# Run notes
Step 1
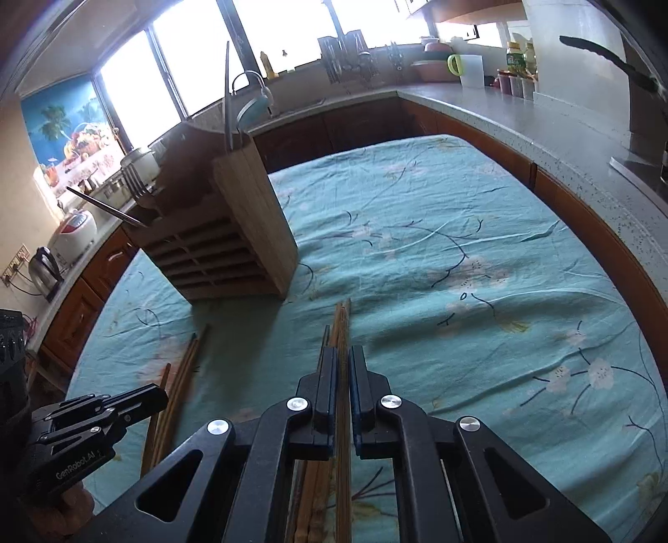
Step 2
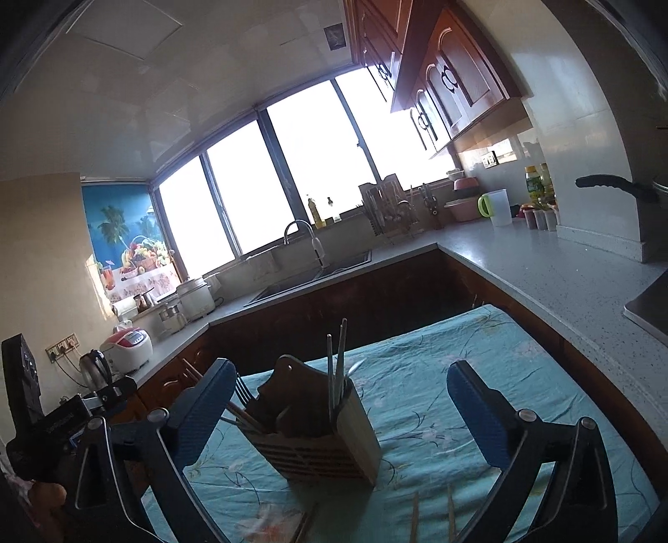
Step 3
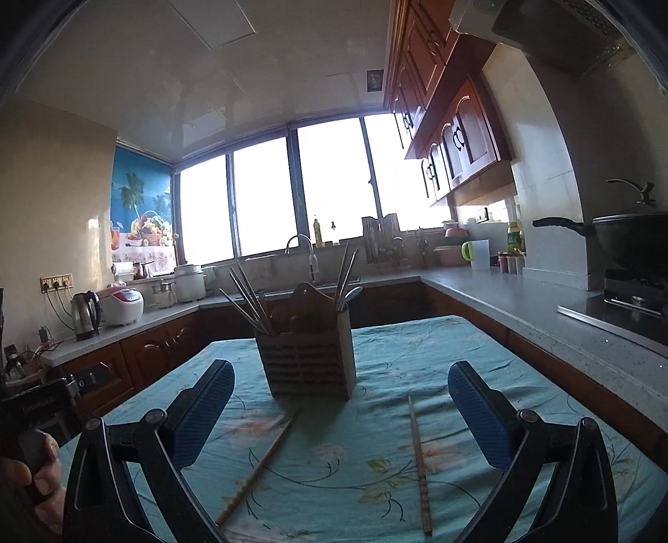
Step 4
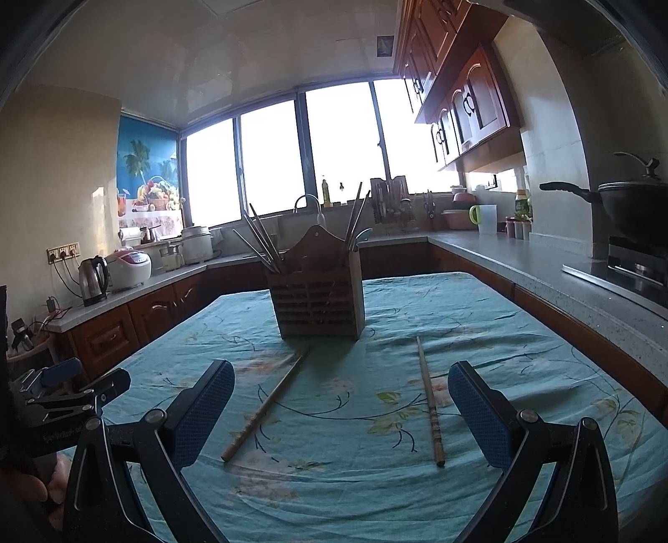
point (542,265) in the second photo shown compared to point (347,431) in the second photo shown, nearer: Point (347,431) in the second photo shown.
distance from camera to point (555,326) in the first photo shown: 13.7 cm.
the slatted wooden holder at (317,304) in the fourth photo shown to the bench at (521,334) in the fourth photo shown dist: 32.4 cm.
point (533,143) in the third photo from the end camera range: 73.7 cm.
